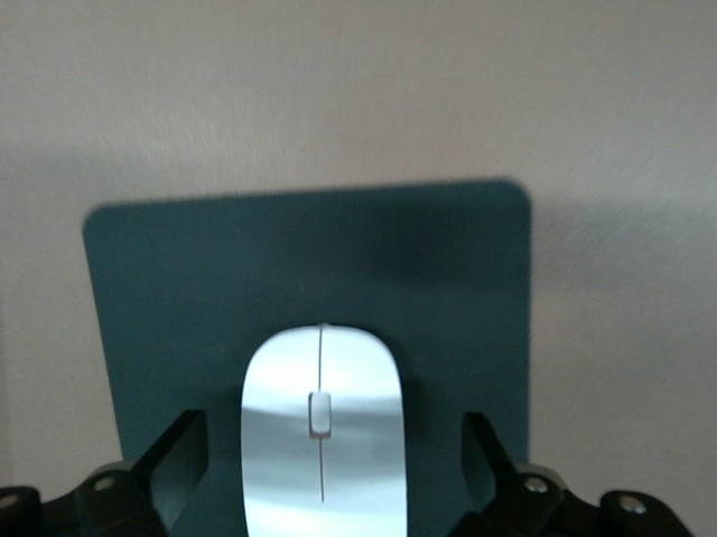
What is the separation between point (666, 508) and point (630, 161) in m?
0.109

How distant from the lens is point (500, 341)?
0.529 feet

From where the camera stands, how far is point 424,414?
0.546 ft

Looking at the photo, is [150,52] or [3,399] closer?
[150,52]

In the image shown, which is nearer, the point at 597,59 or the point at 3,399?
the point at 597,59

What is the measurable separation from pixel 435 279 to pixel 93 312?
0.129 metres

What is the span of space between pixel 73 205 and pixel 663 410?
9.22 inches

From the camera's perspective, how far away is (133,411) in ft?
0.553

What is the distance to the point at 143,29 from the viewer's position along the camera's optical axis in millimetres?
146

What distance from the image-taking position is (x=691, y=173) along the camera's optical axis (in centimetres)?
15.0

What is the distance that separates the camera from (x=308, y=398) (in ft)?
0.479

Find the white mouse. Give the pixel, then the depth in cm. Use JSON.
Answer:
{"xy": [323, 430], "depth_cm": 14.6}

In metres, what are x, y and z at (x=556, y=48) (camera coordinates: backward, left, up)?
(-0.144, -0.065, 0.075)

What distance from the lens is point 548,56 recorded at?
14.5 centimetres

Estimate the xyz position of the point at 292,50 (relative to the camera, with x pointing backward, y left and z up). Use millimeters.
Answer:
(-146, 23, 75)

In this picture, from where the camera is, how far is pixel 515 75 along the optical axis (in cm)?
14.6

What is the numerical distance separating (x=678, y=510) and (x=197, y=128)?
0.773 ft
